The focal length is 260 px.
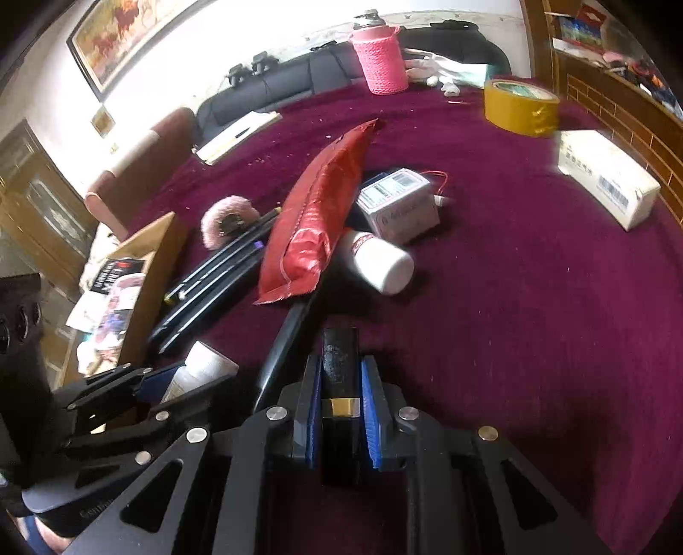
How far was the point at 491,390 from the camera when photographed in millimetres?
115

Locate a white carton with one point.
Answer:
(607, 180)

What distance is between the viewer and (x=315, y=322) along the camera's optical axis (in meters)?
0.174

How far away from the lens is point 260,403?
0.435 feet

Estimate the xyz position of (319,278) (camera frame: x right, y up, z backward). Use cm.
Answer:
(-1.0, 0.8, -14.1)

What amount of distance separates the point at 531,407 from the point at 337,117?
46.2 cm

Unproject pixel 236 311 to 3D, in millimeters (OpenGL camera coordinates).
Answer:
(-81, -14, -200)

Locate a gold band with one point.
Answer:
(341, 407)

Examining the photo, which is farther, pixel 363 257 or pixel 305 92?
pixel 305 92

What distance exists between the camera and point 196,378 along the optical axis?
0.421 ft

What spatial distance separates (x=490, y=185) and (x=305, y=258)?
17.9 centimetres

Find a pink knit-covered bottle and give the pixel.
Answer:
[382, 60]

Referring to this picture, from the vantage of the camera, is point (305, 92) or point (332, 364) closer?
point (332, 364)

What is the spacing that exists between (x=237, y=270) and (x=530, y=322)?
21.7 cm

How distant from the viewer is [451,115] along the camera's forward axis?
0.280 meters

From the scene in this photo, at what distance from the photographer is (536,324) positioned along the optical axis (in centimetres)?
12.3

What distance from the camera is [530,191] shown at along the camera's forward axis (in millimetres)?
174

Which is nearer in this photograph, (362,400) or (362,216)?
(362,400)

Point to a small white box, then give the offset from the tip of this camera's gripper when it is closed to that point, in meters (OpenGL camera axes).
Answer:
[399,205], offset (0.040, 0.094, -0.031)

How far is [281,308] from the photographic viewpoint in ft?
0.614

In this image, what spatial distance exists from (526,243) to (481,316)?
7.3 cm

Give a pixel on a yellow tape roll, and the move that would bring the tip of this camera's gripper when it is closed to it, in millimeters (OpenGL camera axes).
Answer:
(519, 106), offset (217, 260, -64)
